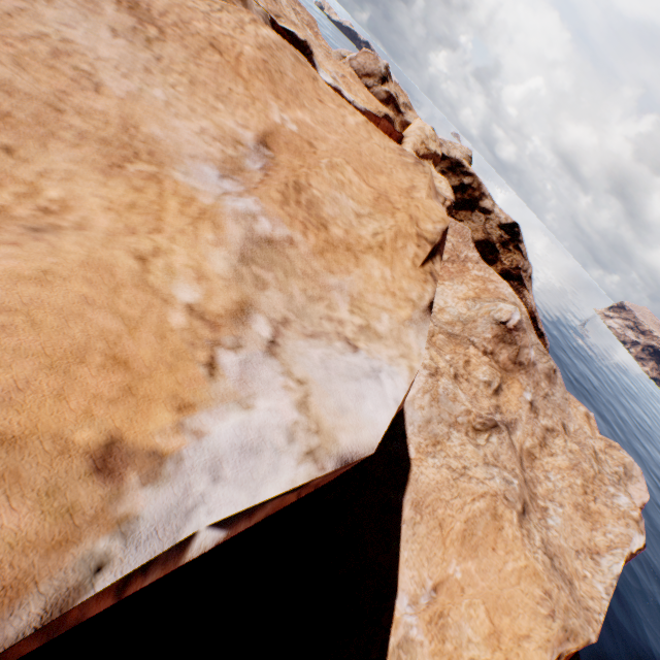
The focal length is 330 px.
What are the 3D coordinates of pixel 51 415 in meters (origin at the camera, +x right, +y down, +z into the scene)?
(-1.71, 0.52, 2.03)

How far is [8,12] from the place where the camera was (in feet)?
13.6

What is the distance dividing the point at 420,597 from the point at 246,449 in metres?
12.7

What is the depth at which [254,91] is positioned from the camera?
602 cm

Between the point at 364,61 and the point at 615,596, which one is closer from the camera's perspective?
the point at 615,596

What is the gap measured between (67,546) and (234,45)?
8.18 metres

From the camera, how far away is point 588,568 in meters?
14.6

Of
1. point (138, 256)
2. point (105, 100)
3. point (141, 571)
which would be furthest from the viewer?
point (105, 100)

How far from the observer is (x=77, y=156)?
3.76 m

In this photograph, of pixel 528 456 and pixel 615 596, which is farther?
pixel 615 596

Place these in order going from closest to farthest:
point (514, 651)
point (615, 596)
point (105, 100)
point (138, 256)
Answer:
point (138, 256)
point (105, 100)
point (514, 651)
point (615, 596)

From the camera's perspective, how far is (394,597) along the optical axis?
11586mm

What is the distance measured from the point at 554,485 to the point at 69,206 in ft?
73.5

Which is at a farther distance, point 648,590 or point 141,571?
point 648,590

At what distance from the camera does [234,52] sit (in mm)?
6324

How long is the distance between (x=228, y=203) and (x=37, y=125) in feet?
6.91

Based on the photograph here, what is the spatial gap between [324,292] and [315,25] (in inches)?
2698

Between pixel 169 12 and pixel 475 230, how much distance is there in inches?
1970

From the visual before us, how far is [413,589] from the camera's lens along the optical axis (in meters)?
11.8

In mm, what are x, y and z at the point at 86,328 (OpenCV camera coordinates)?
(-1835, -12, 2482)

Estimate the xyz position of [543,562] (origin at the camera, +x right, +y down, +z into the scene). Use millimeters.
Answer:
(8582, 9326, 13234)

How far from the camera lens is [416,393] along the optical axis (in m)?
16.6

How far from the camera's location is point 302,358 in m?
3.91
